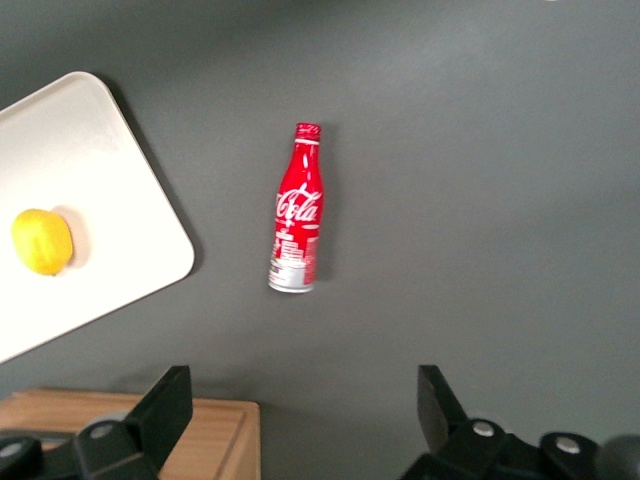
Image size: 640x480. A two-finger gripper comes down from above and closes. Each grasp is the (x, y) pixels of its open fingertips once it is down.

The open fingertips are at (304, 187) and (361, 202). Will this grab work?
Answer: No

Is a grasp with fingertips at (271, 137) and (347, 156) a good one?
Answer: No

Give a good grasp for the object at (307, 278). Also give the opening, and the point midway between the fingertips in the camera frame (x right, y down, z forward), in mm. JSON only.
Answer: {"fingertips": [[269, 204], [331, 212]], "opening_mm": 72, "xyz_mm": [-28, -37, 443]}

